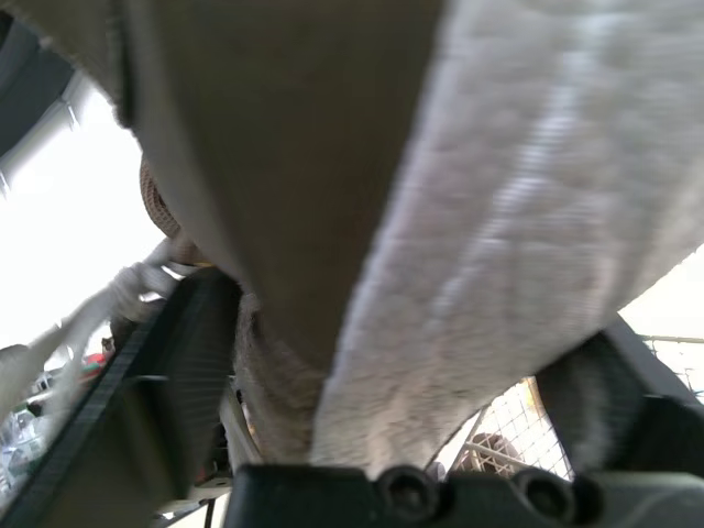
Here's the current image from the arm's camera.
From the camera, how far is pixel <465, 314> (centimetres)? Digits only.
6.6

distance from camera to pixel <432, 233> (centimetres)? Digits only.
6.4

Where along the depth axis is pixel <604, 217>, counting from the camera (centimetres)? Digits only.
6.3

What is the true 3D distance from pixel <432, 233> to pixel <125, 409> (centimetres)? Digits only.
5.1

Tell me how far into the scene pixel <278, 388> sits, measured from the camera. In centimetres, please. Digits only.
8.7

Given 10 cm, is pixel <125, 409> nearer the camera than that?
yep

